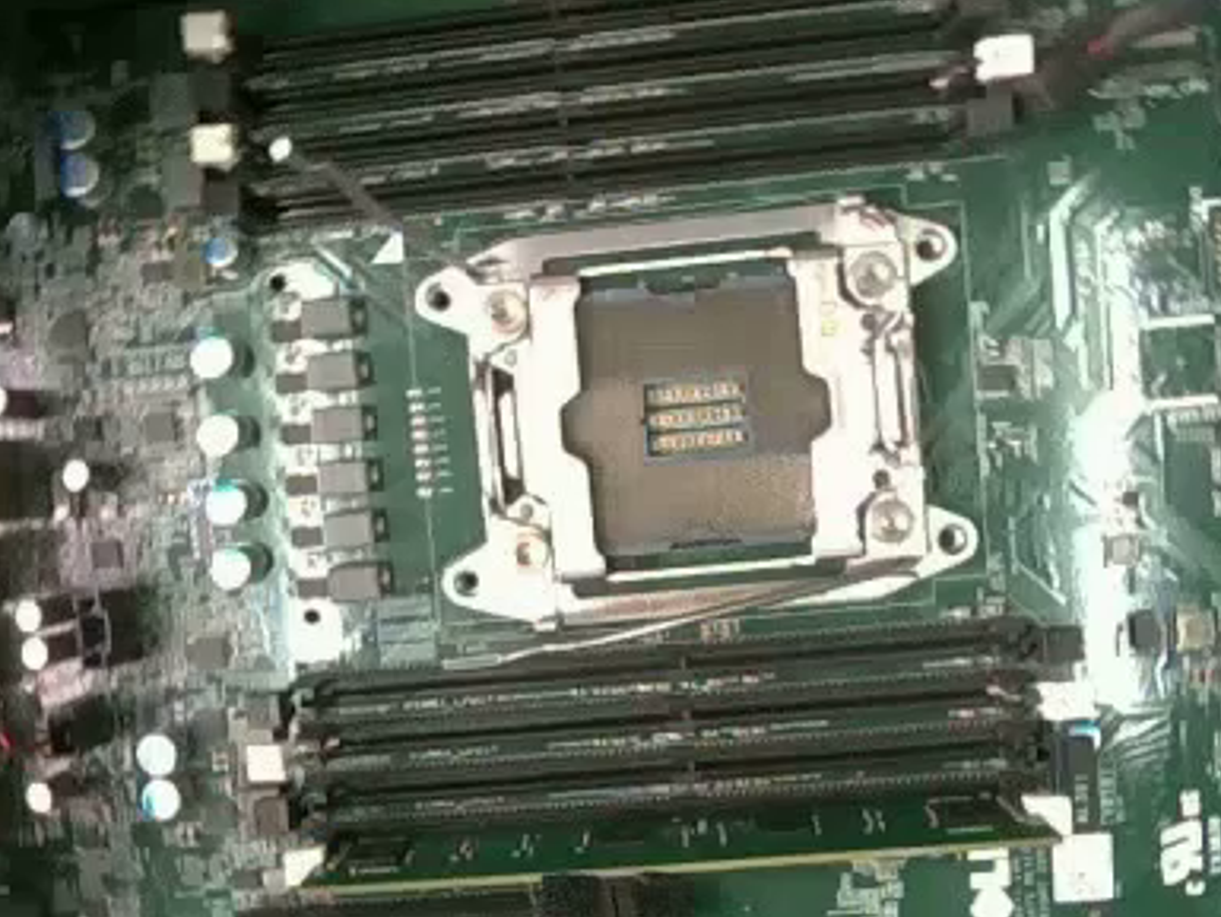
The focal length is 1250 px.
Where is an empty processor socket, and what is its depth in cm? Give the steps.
Position in the image: (689, 410)
Edges: (480, 434), (916, 392)
Size in pixels = sqrt((916 - 480)^2 + (434 - 392)^2) = 438 px
Actual size: about 8.4 cm
Distance from the camera = focal length * actual size / size in pixels = 1250 * 8.4 / 438 = 24.0 cm
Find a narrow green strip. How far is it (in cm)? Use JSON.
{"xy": [791, 836], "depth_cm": 24.4}
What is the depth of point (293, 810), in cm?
25.5
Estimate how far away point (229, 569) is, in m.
0.25
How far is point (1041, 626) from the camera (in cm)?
23.9
